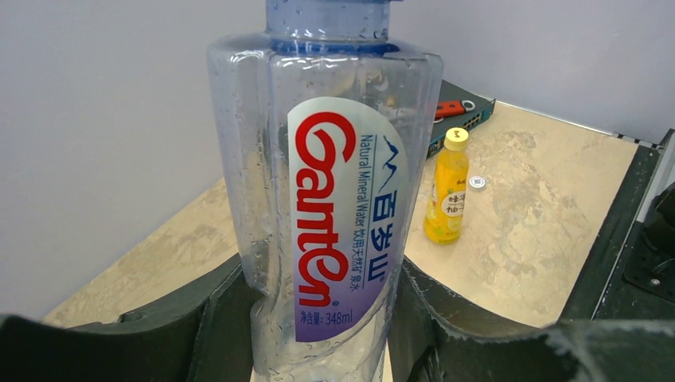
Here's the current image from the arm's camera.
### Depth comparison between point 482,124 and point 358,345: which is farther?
point 482,124

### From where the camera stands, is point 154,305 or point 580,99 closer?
point 154,305

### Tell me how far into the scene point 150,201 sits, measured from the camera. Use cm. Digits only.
69.8

